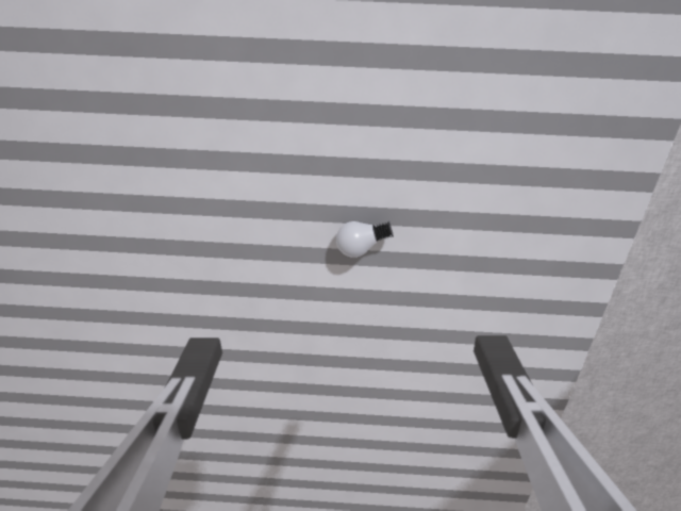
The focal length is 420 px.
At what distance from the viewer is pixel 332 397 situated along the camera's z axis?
1.231ft

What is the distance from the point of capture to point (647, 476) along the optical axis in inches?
70.87

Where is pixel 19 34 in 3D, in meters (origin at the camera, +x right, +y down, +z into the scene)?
(-0.189, -0.130, 0.248)

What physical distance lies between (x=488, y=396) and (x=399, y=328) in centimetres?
10.8

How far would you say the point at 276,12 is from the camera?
0.779 feet

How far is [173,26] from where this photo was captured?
243 mm

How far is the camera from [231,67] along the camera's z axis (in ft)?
0.826

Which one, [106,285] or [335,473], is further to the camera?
[335,473]

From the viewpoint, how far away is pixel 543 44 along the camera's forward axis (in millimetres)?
239

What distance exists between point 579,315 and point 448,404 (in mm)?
132

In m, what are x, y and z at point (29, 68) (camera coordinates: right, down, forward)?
(-0.190, -0.114, 0.257)

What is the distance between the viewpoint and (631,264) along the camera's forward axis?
1335 mm

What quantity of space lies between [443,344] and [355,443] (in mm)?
141

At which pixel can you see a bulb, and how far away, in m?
(361, 236), 0.277 m

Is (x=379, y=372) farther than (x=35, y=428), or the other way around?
(x=35, y=428)

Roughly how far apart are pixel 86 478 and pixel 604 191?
0.549 meters

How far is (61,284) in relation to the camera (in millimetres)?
331
